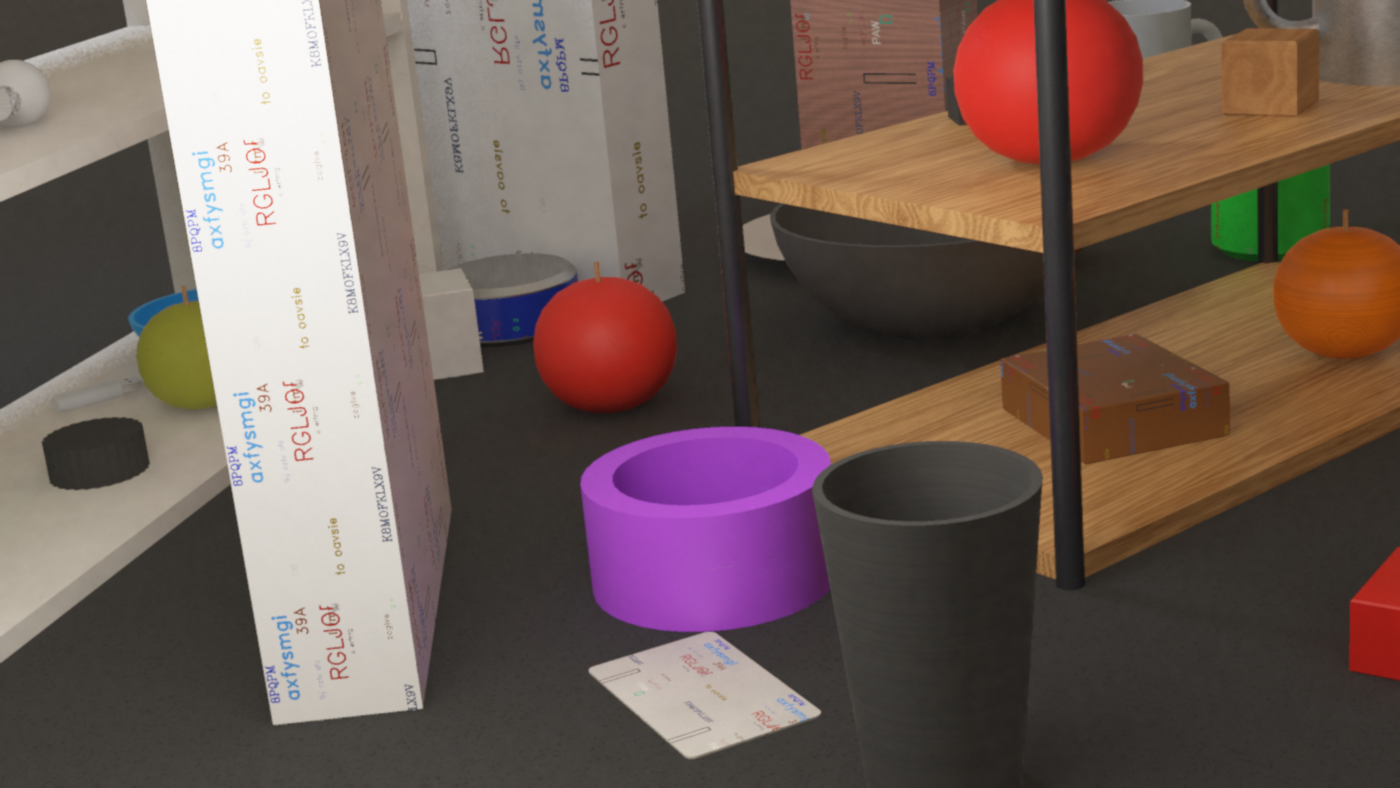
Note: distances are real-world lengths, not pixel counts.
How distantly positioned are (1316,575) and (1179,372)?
6.13 inches

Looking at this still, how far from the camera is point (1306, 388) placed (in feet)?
3.20

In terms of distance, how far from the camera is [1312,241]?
1.00 m

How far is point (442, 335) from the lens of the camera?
1.14 meters

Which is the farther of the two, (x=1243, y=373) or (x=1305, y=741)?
(x=1243, y=373)

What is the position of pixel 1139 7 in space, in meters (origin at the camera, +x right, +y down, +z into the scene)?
(0.313, -0.275, 1.469)

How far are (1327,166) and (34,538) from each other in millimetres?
750

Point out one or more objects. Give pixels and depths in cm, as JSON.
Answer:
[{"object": "box", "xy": [1124, 397], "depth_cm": 91.0}, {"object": "cup", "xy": [935, 607], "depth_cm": 61.7}]

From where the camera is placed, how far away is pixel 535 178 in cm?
124.6

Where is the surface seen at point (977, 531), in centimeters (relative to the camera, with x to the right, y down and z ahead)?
(8.2, 4.1, 60.9)

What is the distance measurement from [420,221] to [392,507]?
530mm

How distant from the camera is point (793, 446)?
855mm

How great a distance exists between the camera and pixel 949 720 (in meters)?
0.63

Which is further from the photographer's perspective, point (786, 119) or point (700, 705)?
point (786, 119)

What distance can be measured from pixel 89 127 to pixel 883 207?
0.36 meters

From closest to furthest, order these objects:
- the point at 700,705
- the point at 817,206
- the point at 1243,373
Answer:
the point at 700,705
the point at 817,206
the point at 1243,373

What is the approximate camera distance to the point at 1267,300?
1.11 metres

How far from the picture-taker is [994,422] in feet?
3.18
